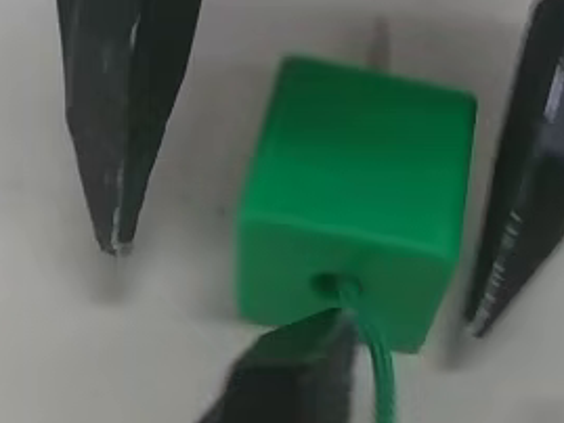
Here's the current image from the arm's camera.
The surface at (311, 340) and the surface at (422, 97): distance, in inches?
My estimate is 1.9 in.
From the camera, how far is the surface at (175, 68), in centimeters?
Roughly 11.7 cm.
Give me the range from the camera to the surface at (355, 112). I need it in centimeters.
About 11.4 cm from the camera.
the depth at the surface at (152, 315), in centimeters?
The surface at (152, 315) sits about 12.1 cm away.
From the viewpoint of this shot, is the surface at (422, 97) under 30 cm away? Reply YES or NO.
YES
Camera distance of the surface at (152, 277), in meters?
It's about 0.125 m away.
